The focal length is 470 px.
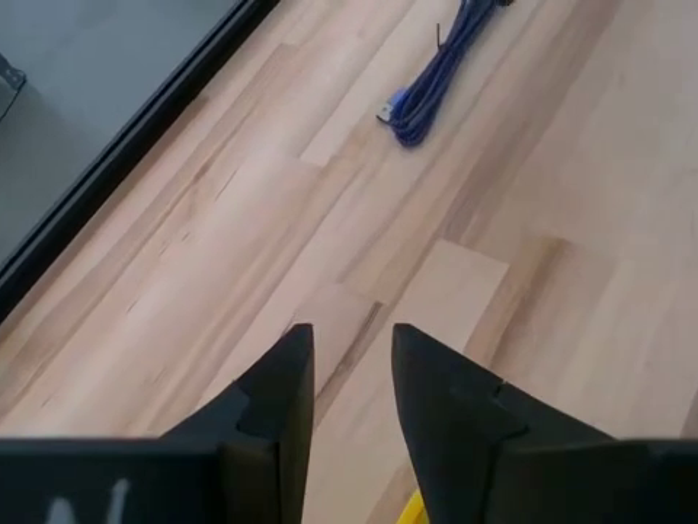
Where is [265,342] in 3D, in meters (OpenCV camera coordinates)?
(-0.049, 0.047, 0.269)

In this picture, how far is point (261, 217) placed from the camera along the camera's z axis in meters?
0.32

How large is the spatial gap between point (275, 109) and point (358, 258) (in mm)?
155

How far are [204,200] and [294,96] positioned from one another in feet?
0.36

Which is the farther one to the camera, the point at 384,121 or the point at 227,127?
the point at 227,127

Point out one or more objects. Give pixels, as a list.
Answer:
- blue USB cable [425, 85]

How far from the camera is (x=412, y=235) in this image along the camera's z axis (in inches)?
11.09

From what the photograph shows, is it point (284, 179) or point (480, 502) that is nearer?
point (480, 502)

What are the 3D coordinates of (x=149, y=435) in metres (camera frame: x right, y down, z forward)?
(-0.114, 0.099, 0.257)

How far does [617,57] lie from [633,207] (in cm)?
11.5

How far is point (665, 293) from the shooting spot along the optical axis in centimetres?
23.4

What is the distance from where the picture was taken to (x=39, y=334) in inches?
12.24

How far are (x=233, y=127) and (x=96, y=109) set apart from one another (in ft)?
6.31

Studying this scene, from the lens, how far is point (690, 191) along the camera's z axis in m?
0.26

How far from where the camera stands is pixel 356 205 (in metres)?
0.30

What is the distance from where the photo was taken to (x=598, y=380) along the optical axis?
22.2cm

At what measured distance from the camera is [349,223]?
296mm
